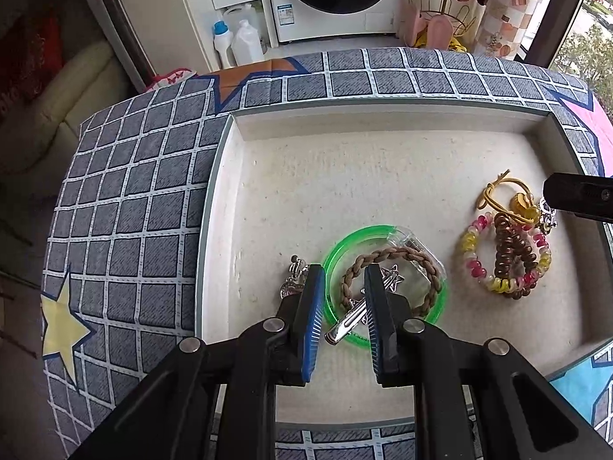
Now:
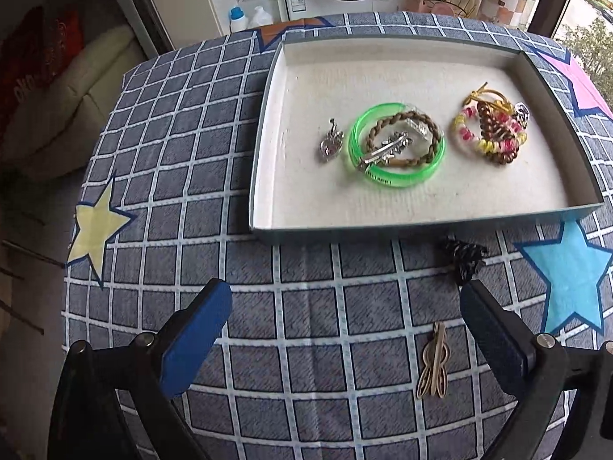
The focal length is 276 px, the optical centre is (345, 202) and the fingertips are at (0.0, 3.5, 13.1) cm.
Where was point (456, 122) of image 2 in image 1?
[464, 245]
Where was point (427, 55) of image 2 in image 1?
[430, 121]
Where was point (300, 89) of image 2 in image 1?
[258, 183]
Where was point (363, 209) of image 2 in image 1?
[335, 376]
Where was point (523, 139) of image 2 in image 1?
[547, 263]
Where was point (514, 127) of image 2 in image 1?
[537, 240]
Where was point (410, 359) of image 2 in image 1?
out of view
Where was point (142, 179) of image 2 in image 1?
[94, 286]
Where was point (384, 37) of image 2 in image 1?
[372, 101]
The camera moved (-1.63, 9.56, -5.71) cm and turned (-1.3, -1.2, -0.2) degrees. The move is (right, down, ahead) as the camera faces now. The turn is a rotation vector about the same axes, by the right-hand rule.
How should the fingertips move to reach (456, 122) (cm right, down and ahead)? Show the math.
In image 1: (464, 245)
Lens distortion: too large to triangulate
Depth by eye ≈ 22.2 cm
Right of the camera ≈ 9.7 cm
Down from the camera ≈ -7.0 cm
From the fingertips = (right, down, depth) - fingertips = (9.7, -7.0, 22.2) - (0.0, 3.5, 13.1) = (9.7, -10.5, 9.1) cm
Between the fingers? no
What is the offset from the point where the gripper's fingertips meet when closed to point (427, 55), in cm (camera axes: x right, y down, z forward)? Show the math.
In image 1: (430, 121)
Lens distortion: too large to triangulate
Depth by eye ≈ 27.1 cm
Right of the camera ≈ 9.3 cm
Down from the camera ≈ -16.6 cm
From the fingertips = (right, down, depth) - fingertips = (9.3, -16.6, 27.1) - (0.0, 3.5, 13.1) = (9.3, -20.1, 14.0) cm
Between the fingers? no
